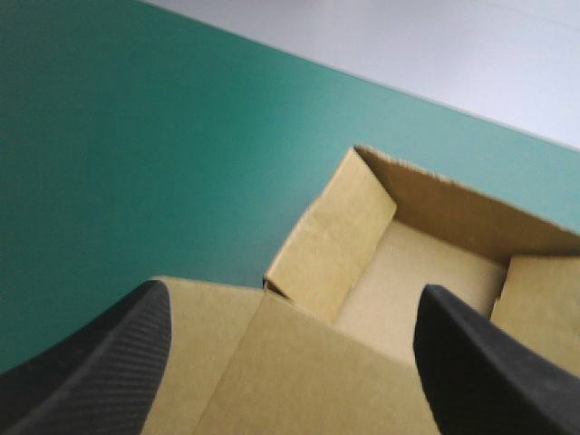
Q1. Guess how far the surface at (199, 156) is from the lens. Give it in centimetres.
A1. 59.5cm.

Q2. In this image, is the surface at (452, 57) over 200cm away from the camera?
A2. nope

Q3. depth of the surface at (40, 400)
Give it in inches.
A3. About 2.6in.

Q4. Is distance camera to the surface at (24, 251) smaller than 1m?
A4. yep

